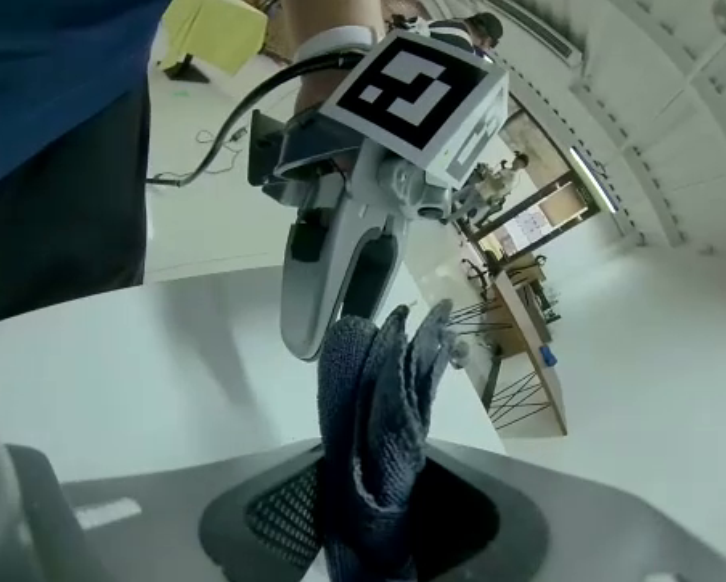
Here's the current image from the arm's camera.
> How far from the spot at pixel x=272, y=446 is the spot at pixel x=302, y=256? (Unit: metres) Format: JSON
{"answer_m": 0.139}
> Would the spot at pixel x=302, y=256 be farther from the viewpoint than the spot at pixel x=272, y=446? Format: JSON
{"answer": false}
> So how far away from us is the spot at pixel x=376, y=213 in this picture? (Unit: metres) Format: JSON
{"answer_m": 0.133}
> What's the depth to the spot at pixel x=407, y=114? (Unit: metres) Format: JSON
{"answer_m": 0.086}
